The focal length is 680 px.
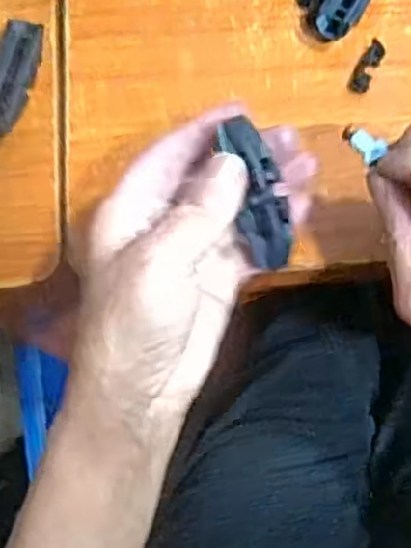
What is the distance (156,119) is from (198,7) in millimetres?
78

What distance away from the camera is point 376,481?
469 mm

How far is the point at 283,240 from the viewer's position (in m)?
0.318

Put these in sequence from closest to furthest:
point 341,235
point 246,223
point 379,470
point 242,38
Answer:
point 246,223 → point 341,235 → point 242,38 → point 379,470

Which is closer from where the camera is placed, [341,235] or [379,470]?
[341,235]

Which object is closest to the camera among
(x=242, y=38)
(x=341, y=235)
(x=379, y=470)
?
(x=341, y=235)

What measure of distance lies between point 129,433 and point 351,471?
0.243m

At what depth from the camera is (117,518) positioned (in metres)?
0.297

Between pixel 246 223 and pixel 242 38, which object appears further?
pixel 242 38

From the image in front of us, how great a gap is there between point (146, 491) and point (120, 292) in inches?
3.76

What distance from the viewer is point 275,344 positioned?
1.663ft

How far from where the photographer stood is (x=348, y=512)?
18.32 inches

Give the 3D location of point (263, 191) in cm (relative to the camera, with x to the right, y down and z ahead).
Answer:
(2.7, -3.6, 31.3)

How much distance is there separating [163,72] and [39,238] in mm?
123

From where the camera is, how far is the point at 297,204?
333 millimetres

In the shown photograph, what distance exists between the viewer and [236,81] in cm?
41.1

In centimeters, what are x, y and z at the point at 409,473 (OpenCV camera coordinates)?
(14.7, 14.4, 46.3)

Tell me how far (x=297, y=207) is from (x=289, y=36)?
0.137 metres

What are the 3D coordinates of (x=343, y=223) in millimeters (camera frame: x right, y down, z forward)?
(79, -27, 380)

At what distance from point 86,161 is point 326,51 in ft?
0.512

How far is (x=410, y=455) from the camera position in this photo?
1.526 feet

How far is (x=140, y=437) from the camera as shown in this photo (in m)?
0.294
